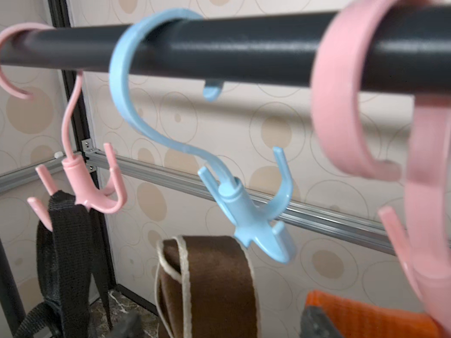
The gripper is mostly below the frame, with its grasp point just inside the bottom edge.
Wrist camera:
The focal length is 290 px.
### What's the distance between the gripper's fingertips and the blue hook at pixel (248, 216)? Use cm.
Approx. 5.6 centimetres

